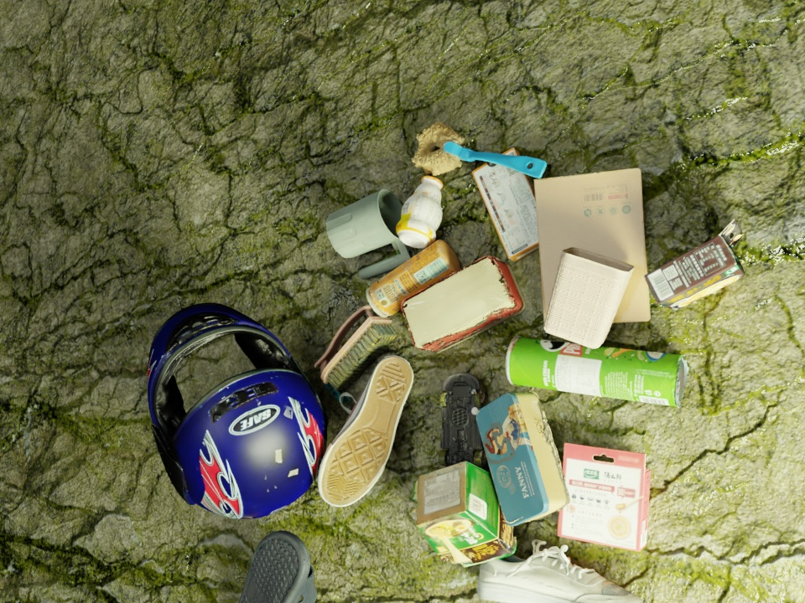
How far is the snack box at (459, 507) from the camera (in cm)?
105.7
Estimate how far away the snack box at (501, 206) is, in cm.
113.6
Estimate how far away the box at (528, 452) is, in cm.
105.0
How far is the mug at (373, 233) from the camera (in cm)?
121.5
